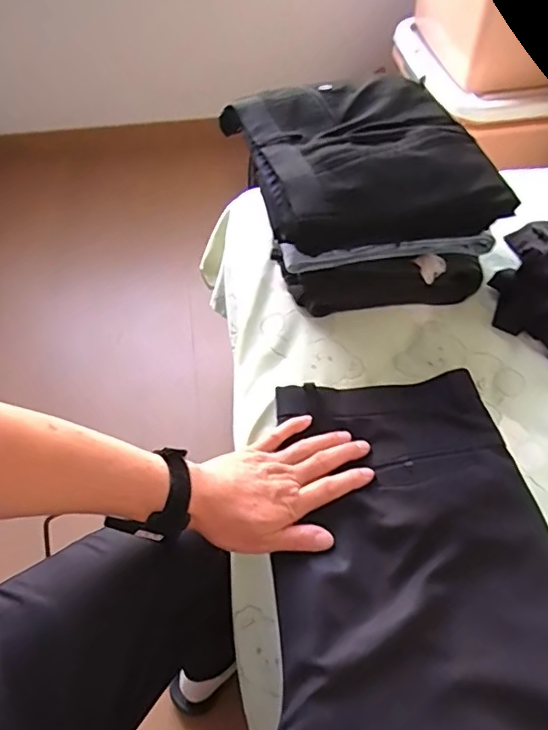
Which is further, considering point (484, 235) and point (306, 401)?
point (484, 235)

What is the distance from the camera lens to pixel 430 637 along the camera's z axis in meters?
0.446

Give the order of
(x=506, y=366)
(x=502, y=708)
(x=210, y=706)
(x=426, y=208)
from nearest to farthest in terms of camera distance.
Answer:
1. (x=502, y=708)
2. (x=426, y=208)
3. (x=506, y=366)
4. (x=210, y=706)

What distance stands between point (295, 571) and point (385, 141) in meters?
0.473

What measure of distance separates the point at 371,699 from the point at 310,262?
0.455 metres

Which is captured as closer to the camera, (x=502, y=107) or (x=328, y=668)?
(x=328, y=668)

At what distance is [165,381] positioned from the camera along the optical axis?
1733mm

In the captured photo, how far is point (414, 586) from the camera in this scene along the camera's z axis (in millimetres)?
470

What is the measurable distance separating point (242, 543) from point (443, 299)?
0.406 m

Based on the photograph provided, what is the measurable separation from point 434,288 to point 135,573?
1.583ft

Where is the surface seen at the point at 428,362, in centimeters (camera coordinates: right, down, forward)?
(18.4, -0.3, 63.7)

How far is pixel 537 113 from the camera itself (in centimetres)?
125.4

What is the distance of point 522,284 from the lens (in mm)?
650

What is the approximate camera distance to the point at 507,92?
1.292 metres

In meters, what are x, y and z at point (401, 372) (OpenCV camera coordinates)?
(0.150, 0.009, 0.627)

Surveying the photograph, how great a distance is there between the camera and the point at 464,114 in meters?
1.229

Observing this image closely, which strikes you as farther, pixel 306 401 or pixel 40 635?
pixel 306 401

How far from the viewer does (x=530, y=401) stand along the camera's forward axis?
60.6 centimetres

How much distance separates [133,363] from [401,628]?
58.39 inches

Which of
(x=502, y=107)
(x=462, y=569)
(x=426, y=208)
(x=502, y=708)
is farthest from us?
(x=502, y=107)

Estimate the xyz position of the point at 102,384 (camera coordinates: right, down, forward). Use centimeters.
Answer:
(-57.7, 6.5, 180.1)

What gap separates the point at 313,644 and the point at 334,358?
30.6 cm

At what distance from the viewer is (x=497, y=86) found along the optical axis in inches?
51.31
